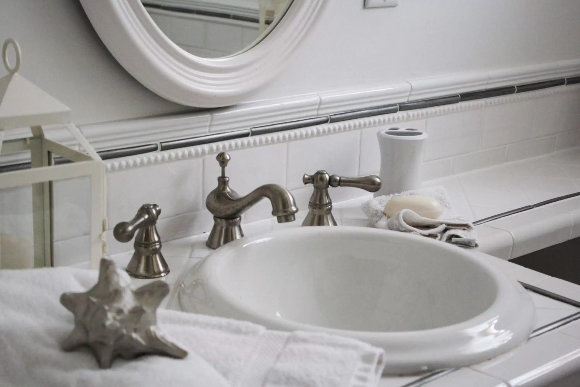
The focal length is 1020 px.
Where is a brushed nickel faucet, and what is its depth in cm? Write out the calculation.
Location: (239, 204)
Endpoints: (211, 212), (292, 196)
Size in pixels = sqrt((292 - 211)^2 + (212 - 196)^2) = 83 px
Physical size ≈ 10.3 cm
Distance from the camera = focal length * physical size / size in pixels = 1020 * 10.3 / 83 = 126.6 cm
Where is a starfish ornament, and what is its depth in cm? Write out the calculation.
Location: (118, 318)
Endpoints: (60, 300), (187, 352)
Size in pixels = sqrt((187 - 60)^2 + (352 - 300)^2) = 137 px
Physical size ≈ 11.8 cm
Distance from the camera = focal length * physical size / size in pixels = 1020 * 11.8 / 137 = 87.9 cm
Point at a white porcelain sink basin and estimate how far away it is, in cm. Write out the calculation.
Location: (367, 293)
Endpoints: (193, 267), (532, 317)
Size in pixels = sqrt((532 - 193)^2 + (317 - 267)^2) = 343 px
Physical size ≈ 41.0 cm
Distance from the camera = focal length * physical size / size in pixels = 1020 * 41.0 / 343 = 121.9 cm
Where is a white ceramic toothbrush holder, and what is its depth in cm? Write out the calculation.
Location: (400, 159)
Endpoints: (395, 193), (405, 128)
Size in pixels = sqrt((405 - 395)^2 + (193 - 128)^2) = 66 px
Physical size ≈ 9.2 cm
Distance from the camera = focal length * physical size / size in pixels = 1020 * 9.2 / 66 = 142.2 cm
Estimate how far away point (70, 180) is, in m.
1.042
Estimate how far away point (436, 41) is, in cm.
156.8
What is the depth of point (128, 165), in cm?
123.4
